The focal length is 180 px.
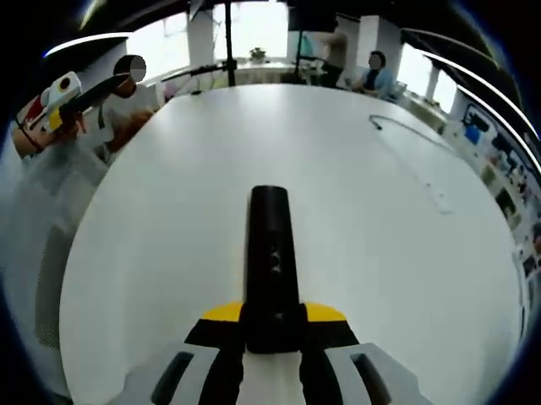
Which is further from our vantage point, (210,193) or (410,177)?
(410,177)

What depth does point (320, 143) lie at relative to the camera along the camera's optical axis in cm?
28.1

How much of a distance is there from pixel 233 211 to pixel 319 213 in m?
0.091

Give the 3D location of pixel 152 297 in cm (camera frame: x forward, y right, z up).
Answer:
(12.5, -10.7, -7.2)

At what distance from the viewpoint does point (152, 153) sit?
10.58 inches

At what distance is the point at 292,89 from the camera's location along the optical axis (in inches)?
22.64

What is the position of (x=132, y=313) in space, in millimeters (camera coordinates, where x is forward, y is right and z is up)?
(112, -130, -89)

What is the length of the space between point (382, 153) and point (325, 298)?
0.964ft

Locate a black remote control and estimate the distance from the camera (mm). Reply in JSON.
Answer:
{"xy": [270, 253], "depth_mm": 129}

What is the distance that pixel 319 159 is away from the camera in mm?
251

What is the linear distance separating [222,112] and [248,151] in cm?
21.7

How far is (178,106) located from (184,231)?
20.96 inches

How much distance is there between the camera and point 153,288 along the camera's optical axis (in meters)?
0.130

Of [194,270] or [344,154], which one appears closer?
[194,270]

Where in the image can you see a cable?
[412, 129]

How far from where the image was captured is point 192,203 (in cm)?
19.3

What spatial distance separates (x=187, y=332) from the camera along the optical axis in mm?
111

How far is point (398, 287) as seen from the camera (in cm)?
13.4

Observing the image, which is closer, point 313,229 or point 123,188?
point 313,229
